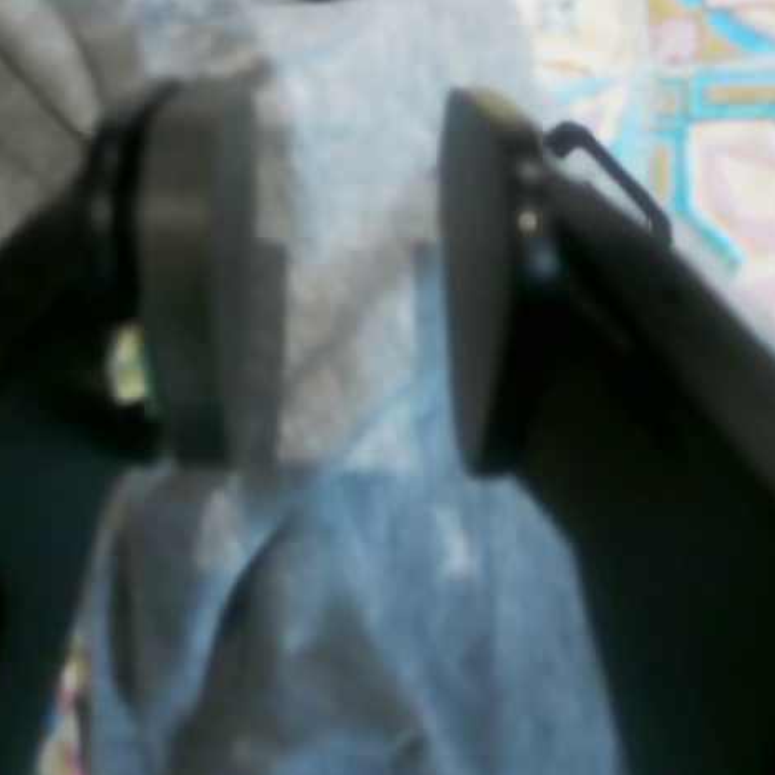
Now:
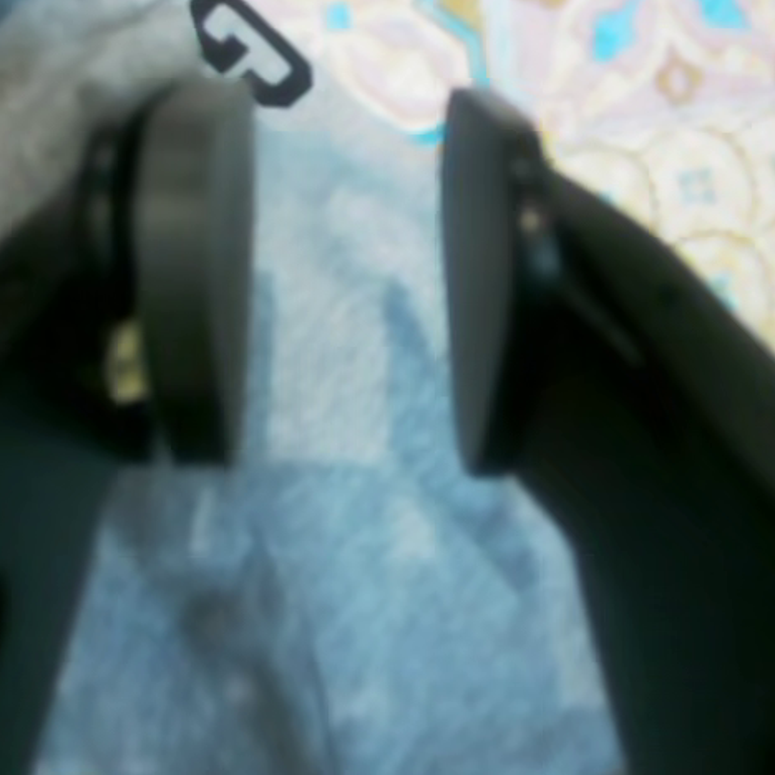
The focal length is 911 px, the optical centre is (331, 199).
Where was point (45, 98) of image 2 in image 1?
hidden
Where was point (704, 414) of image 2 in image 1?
on the gripper
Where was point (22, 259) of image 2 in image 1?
on the gripper
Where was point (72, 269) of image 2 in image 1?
on the gripper
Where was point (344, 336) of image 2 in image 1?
out of view
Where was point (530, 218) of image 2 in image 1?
on the gripper
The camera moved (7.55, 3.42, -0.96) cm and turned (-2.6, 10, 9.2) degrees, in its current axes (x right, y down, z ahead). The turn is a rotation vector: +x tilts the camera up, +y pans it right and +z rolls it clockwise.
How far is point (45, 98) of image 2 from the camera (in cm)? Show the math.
Match in image 1: hidden, so can't triangulate
Depth by eye: about 18.7 cm
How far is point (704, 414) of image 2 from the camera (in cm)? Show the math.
Match in image 1: it moves with the camera, so can't triangulate
Depth by eye: about 6.6 cm
